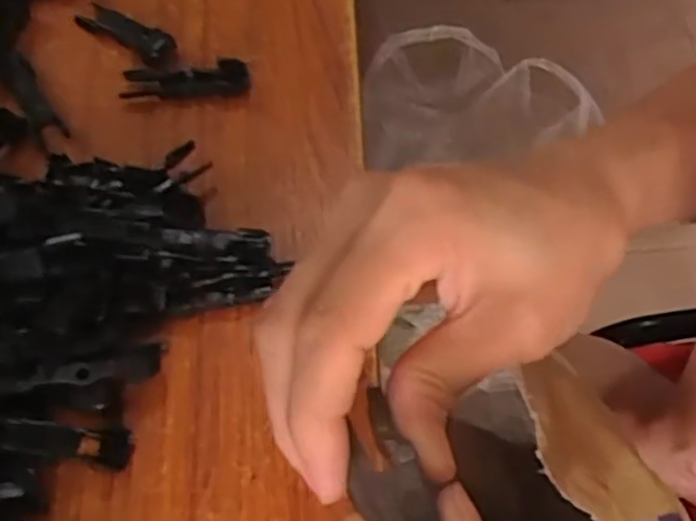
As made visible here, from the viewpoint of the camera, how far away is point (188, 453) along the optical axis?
0.26 m

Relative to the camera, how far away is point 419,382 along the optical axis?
19.3 centimetres

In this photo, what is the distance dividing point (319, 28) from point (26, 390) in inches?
8.07

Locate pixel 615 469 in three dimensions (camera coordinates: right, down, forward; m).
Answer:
(0.104, 0.081, 0.288)

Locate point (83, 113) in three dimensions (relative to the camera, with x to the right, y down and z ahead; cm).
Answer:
(-12.0, -6.6, 33.5)

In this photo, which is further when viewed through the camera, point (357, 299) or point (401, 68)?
point (401, 68)

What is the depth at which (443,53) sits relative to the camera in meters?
0.81

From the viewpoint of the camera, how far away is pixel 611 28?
113.1 cm

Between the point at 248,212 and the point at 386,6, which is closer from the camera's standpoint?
the point at 248,212

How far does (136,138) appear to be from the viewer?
328mm

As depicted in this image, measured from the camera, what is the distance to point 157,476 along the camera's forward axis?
0.26 meters

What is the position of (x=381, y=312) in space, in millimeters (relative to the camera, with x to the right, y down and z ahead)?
(8, 12, 178)

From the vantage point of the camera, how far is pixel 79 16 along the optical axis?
359 mm

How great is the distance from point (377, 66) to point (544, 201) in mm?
615

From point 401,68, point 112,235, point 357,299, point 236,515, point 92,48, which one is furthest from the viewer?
point 401,68

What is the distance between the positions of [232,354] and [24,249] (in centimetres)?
8.2

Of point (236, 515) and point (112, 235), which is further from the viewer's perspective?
point (112, 235)

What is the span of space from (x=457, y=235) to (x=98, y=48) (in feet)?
0.80

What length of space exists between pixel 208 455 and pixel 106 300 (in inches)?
2.68

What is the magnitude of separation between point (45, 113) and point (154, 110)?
49 mm

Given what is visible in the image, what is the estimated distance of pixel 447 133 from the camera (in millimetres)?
856

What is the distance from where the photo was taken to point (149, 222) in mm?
275

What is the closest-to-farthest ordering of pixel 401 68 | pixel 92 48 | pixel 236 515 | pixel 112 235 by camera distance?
pixel 236 515
pixel 112 235
pixel 92 48
pixel 401 68
